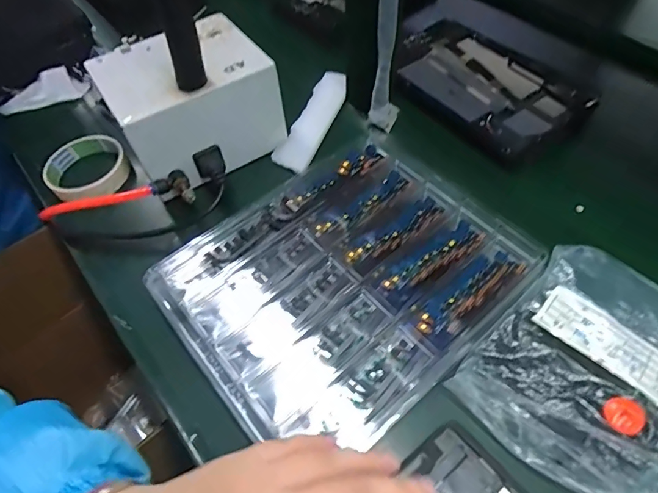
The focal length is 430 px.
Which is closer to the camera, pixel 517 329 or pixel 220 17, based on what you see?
pixel 517 329

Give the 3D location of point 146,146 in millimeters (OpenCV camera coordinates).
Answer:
(-168, -92, 393)

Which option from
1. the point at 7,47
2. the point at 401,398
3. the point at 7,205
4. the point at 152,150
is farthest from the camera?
the point at 7,205

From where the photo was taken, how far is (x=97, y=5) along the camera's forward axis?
2.269ft

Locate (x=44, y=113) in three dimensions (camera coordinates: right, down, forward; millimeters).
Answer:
(-389, -182, 583)

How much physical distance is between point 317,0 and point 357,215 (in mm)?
434

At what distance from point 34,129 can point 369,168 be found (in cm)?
48.6

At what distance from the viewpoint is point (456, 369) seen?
33.1cm

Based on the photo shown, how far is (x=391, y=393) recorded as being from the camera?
31.1 centimetres

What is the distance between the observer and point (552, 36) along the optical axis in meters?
0.788

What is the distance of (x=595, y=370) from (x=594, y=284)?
76 millimetres

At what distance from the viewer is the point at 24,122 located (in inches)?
22.85

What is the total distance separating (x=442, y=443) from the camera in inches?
11.21

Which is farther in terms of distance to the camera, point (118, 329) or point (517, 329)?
point (118, 329)

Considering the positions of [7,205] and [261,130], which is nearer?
[261,130]

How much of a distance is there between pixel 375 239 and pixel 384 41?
0.203 m

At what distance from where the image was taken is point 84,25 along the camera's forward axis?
60.8 centimetres

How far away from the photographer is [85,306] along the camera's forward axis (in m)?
0.863

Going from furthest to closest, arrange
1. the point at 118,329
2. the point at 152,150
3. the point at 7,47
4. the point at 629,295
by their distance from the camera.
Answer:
the point at 7,47
the point at 118,329
the point at 152,150
the point at 629,295

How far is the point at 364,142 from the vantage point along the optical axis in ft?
1.460

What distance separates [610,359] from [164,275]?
1.180 ft

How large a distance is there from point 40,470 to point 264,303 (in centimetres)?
18.1

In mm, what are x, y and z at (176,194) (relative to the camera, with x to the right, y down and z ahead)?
(-161, -54, 449)
